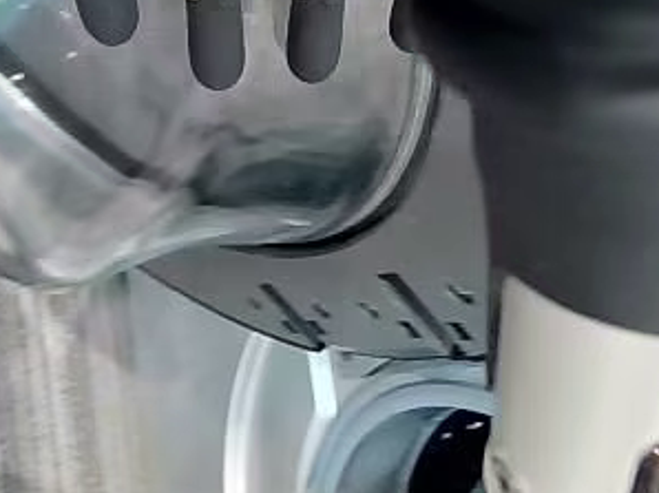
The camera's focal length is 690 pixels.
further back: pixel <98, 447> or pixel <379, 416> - pixel <98, 447>
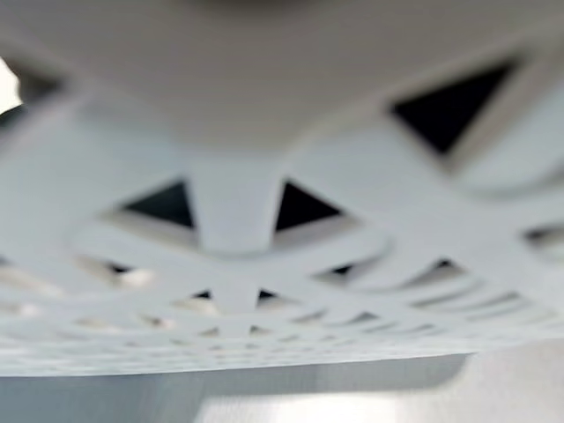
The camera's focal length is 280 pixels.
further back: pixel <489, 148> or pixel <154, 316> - pixel <154, 316>
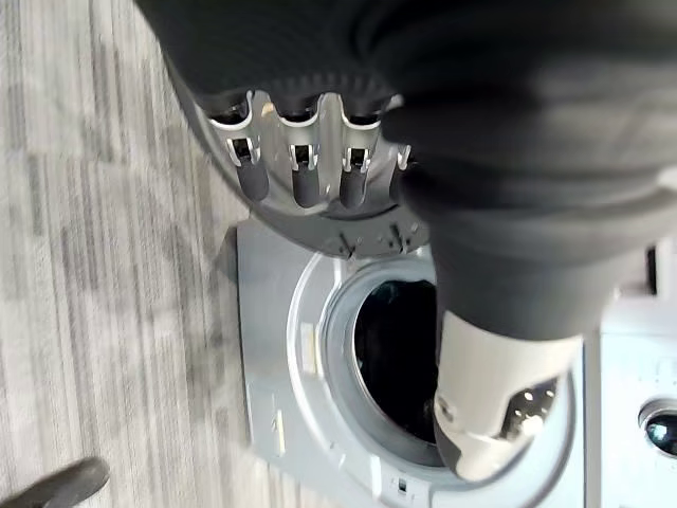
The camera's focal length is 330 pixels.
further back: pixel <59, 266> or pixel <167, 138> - pixel <167, 138>
